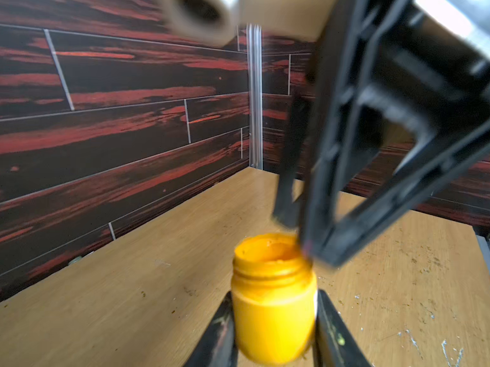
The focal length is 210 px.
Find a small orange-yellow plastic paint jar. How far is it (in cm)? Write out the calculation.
Location: (274, 286)
Edge pixels: (232, 299), (316, 299)
Size in pixels = 316 - 232 = 84 px
True size ≈ 2.9 cm
Distance = focal length · true size / size in pixels = 210 · 2.9 / 84 = 7.2 cm
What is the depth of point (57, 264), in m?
0.400
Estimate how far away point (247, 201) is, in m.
0.612
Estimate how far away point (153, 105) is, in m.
0.476
